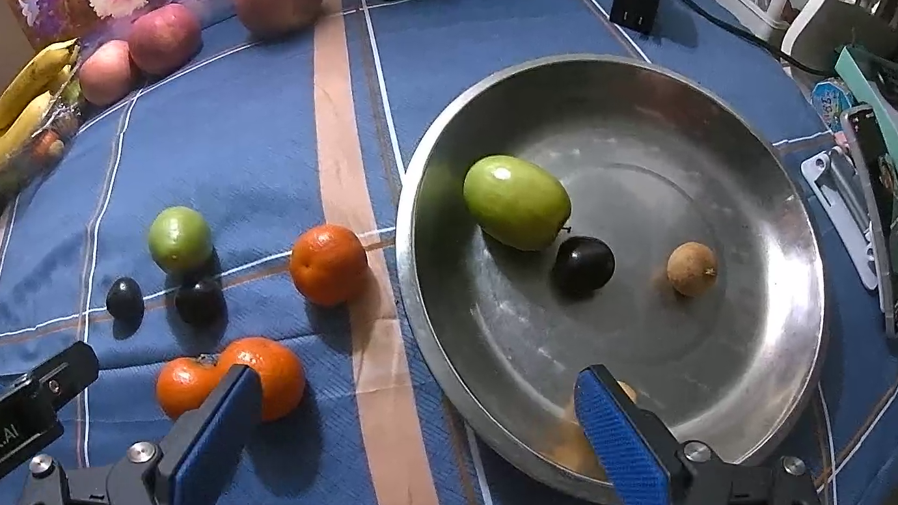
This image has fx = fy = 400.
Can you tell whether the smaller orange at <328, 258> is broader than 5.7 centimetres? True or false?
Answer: False
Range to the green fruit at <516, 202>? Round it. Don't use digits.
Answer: Sixteen centimetres
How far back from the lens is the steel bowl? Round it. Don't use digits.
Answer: Twenty centimetres
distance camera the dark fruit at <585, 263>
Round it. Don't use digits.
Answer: Sixteen centimetres
